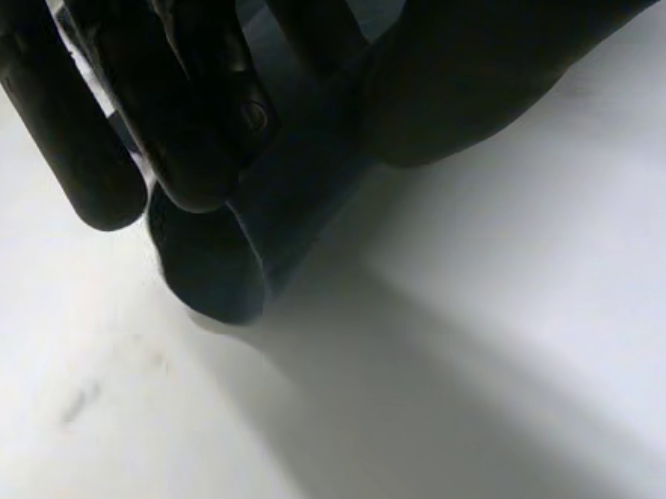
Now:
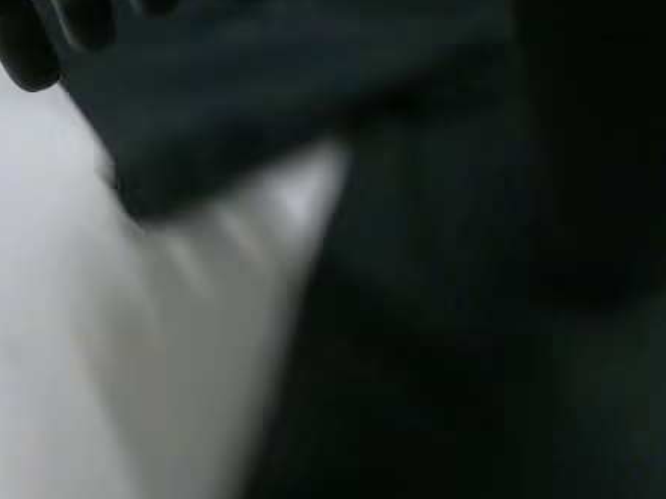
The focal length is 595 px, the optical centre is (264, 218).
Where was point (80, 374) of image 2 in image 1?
[216, 371]
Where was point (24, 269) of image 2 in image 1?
[146, 304]
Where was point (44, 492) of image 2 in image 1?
[215, 464]
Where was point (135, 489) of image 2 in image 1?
[284, 444]
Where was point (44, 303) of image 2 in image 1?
[170, 325]
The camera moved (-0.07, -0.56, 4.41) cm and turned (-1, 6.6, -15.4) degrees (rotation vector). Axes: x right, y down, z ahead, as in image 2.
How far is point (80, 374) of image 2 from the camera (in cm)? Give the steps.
In image 1: (216, 371)
Lens distortion: small
With the camera's turn undone = (216, 371) rotated by (1, -6.6, 15.4) degrees = (109, 335)
Parallax in y = 335 - 374 = -39 px
Pixels from centre = 335 - 218 = 117 px
Depth = (focal length * move down - pixels from centre * move ahead) / parallax = (595 * (-0.56) - 117 * 4.41) / (-39) = (-333.2 - 515.97) / (-39) = -849.17 / (-39) = 21.8 cm
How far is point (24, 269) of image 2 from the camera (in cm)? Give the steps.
In image 1: (146, 304)
Lens distortion: small
With the camera's turn undone = (146, 304) rotated by (1, -6.6, 15.4) degrees = (56, 251)
Parallax in x = 56 - 24 = 32 px
Pixels from centre = 56 - 264 = -208 px
Depth = (focal length * move right - pixels from centre * move ahead) / parallax = (595 * (-0.07) - (-208) * 4.41) / 32 = (-41.65 - (-917.28)) / 32 = 875.63 / 32 = 27.4 cm
